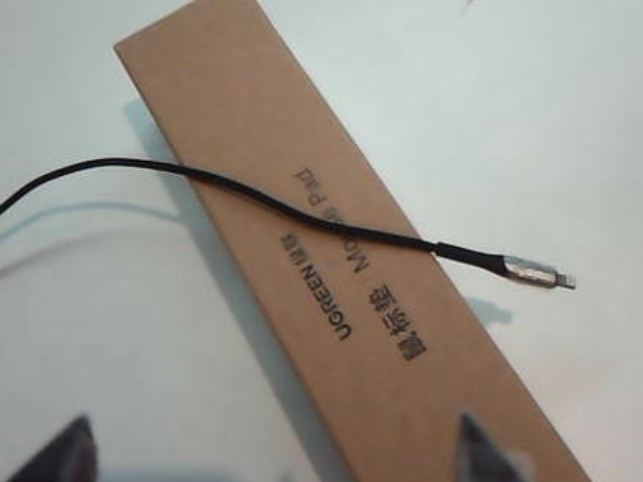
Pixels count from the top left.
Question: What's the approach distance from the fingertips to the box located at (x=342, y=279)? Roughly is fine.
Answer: approximately 15 centimeters

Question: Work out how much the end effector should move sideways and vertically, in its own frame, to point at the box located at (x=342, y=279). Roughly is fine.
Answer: right: 1 centimeter, down: 9 centimeters

